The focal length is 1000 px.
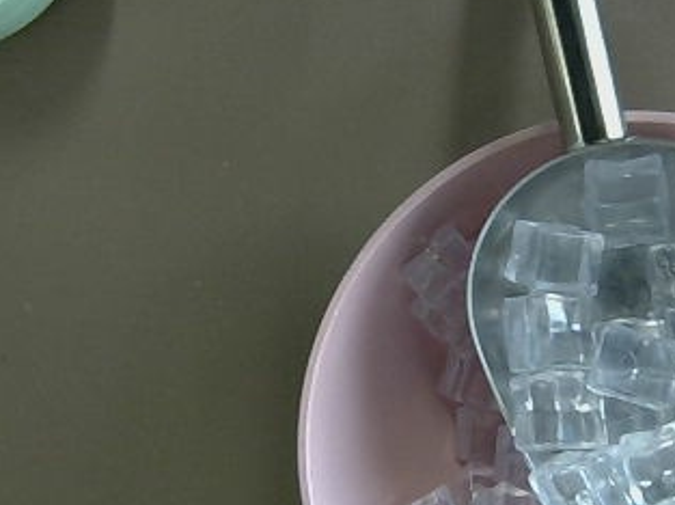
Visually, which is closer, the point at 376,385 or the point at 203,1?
the point at 376,385

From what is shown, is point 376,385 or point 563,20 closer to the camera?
point 563,20

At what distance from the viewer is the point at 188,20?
1.435 ft

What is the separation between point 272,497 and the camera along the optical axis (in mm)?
398

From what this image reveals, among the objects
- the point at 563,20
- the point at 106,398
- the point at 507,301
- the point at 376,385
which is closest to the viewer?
the point at 563,20

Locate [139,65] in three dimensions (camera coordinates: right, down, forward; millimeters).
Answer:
(-82, -78, 439)

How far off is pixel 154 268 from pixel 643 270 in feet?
0.69

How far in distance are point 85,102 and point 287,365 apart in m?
0.14

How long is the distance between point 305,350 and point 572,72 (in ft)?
0.57

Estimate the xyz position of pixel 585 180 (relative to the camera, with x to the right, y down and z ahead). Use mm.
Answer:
(73, -21, 289)

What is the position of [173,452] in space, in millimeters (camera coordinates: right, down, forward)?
(-66, 81, 409)

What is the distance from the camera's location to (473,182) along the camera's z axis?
309 millimetres

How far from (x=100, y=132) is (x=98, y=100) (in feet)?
0.05

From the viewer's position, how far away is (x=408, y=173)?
0.41 metres

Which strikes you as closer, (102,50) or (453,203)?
(453,203)

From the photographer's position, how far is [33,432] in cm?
42.3

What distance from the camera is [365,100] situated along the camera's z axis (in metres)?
0.42

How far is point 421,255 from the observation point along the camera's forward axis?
329 mm

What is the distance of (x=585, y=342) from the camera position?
0.30 m

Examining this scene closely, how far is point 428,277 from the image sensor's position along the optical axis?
331 mm

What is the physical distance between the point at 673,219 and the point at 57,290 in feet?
0.85

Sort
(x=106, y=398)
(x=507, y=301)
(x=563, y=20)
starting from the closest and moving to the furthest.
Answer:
(x=563, y=20) < (x=507, y=301) < (x=106, y=398)

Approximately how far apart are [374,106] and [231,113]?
60 millimetres
